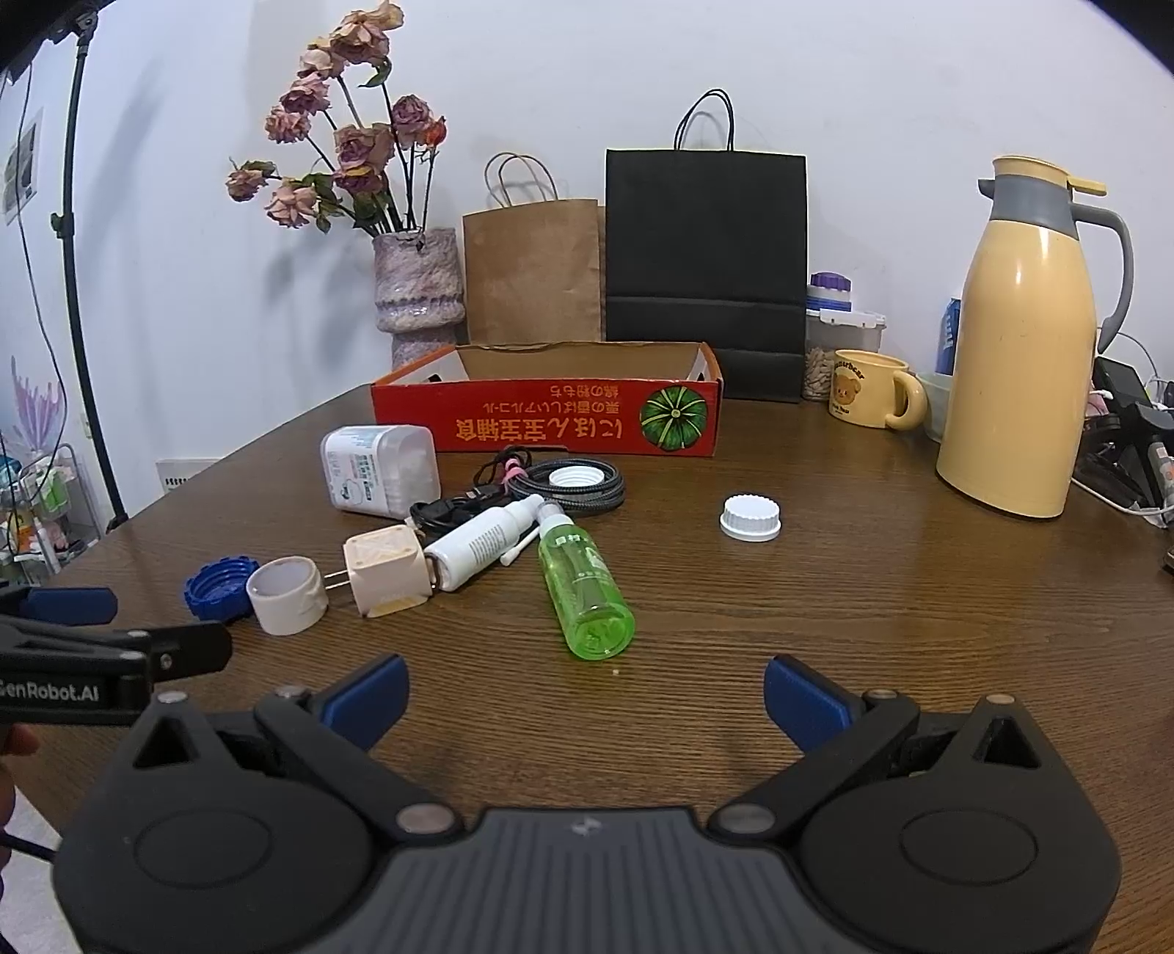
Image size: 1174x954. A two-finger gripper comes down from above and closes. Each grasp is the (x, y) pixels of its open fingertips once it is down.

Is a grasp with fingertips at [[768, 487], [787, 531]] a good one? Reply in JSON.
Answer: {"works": false, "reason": "slips"}

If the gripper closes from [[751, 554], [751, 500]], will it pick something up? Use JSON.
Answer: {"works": true}

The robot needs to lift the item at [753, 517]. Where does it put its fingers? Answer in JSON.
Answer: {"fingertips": [[706, 520], [792, 531]]}

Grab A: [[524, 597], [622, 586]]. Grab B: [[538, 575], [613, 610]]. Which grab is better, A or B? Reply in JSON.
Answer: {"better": "A", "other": "too_narrow"}

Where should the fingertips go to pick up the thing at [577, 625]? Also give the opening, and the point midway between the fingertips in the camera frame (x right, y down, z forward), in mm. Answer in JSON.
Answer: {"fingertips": [[520, 610], [628, 580]], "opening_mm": 62, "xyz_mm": [-7, 35, 287]}

